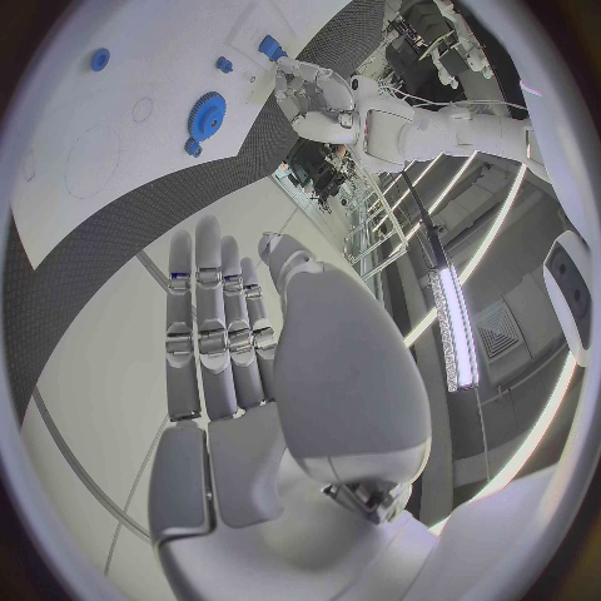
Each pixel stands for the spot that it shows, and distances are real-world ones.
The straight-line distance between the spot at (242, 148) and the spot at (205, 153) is 12cm.
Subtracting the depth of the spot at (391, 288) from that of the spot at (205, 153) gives -200cm.
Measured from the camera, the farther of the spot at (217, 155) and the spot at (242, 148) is the spot at (242, 148).
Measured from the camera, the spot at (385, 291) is 229cm away.
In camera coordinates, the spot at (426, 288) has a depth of 181cm.
